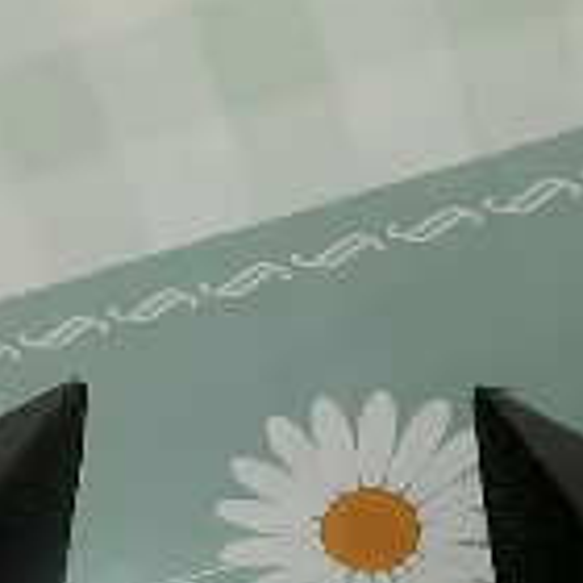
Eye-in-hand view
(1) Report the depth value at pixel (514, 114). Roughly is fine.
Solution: Estimated at 34 centimeters.
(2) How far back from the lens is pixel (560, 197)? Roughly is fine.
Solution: Roughly 35 centimeters.
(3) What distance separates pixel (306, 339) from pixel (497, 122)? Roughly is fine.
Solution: Around 10 centimeters, point to point.
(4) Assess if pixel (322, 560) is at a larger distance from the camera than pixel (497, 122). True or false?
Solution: true
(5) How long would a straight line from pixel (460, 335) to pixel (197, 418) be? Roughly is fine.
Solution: Roughly 10 centimeters in a straight line.
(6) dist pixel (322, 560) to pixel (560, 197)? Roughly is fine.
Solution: Best guess: 17 centimeters.
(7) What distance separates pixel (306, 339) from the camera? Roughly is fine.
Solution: I'd say 37 centimeters.
